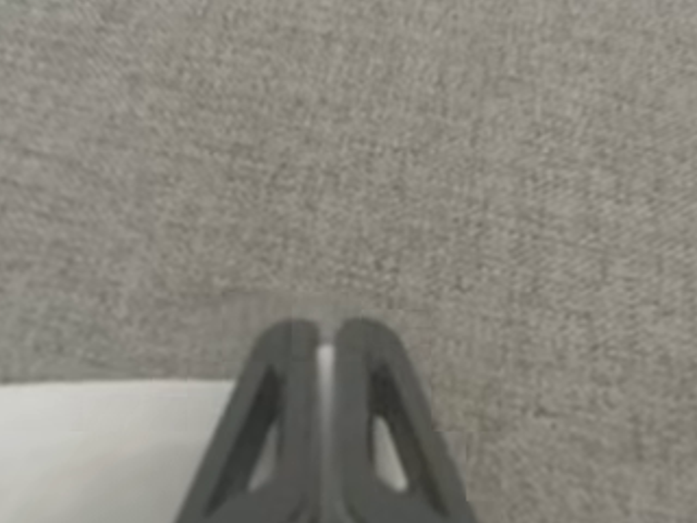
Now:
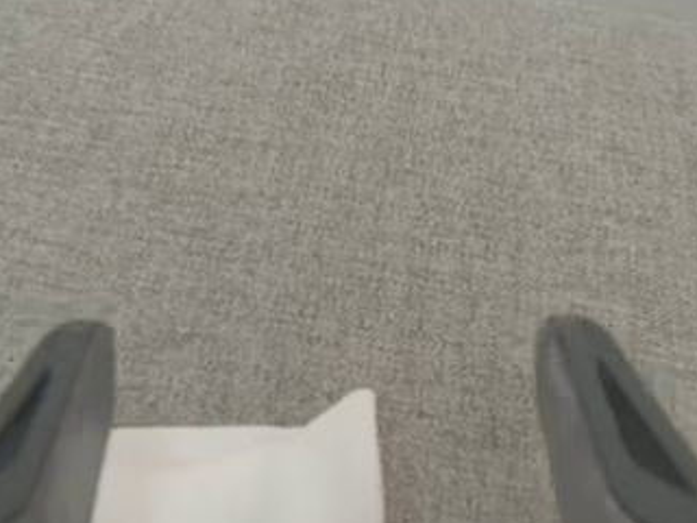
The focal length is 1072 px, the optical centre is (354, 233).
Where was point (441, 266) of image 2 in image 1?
[559, 208]
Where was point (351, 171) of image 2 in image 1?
[441, 77]
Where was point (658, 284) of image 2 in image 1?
out of view
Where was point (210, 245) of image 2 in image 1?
[257, 167]
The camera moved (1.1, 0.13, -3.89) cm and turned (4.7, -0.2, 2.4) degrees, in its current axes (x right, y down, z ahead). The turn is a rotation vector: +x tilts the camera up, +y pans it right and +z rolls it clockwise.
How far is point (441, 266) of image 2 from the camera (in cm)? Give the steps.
Same point in image 1: (559, 208)
Lens distortion: small
With the camera's turn undone = (559, 208) rotated by (-4.7, 0.2, -2.4) degrees = (564, 287)
Disparity in x = 564 - 441 = 123 px
Pixels from centre = 564 - 354 = 210 px
Depth = (focal length * move right - pixels from centre * move ahead) / disparity = (1072 * 1.1 - 210 * (-3.89)) / 123 = (1179.2 - (-816.9)) / 123 = 1996.1 / 123 = 16.2 cm
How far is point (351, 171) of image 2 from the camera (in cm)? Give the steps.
Same point in image 1: (441, 77)
Lens distortion: small
With the camera's turn undone = (441, 77) rotated by (-4.7, 0.2, -2.4) degrees = (439, 162)
Disparity in x = 439 - 351 = 88 px
Pixels from centre = 439 - 354 = 85 px
Depth = (focal length * move right - pixels from centre * move ahead) / disparity = (1072 * 1.1 - 85 * (-3.89)) / 88 = (1179.2 - (-330.65)) / 88 = 1509.85 / 88 = 17.2 cm
